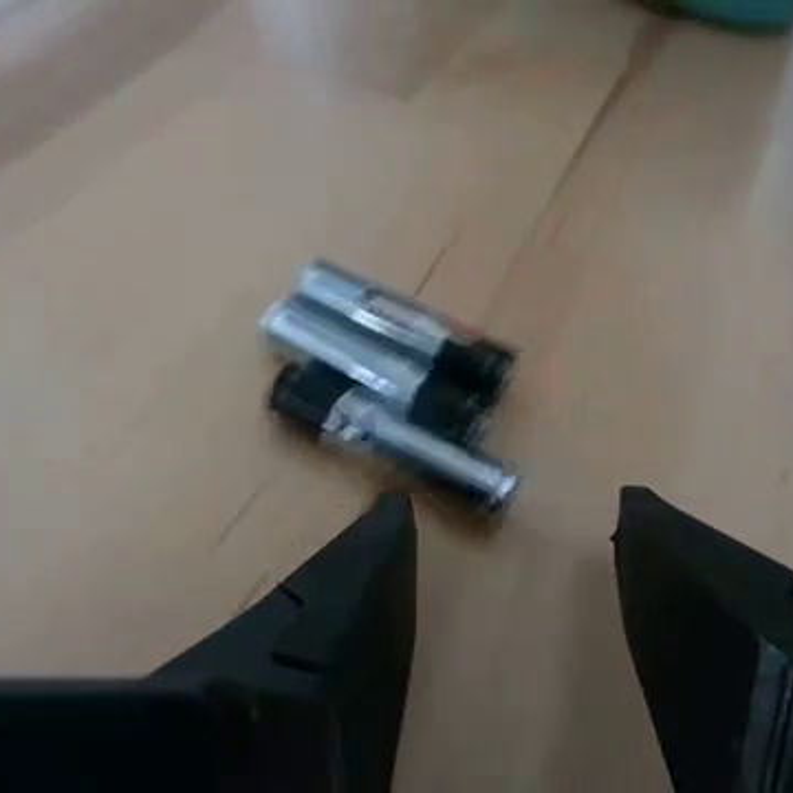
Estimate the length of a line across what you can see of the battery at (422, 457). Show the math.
Real span: about 4.3 cm
Edges: (277, 376), (505, 504)
Span in the image = sqrt((505 - 277)^2 + (504 - 376)^2) = 261 px
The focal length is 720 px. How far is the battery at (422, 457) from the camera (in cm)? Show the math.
Distance from the camera = focal length * real span / span in the image = 720 * 4.3 / 261 = 11.9 cm
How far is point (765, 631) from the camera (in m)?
0.063
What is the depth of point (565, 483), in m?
0.121
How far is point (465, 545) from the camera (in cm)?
11.2
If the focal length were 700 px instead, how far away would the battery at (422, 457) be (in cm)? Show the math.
Distance from the camera = focal length * real span / span in the image = 700 * 4.3 / 261 = 11.5 cm
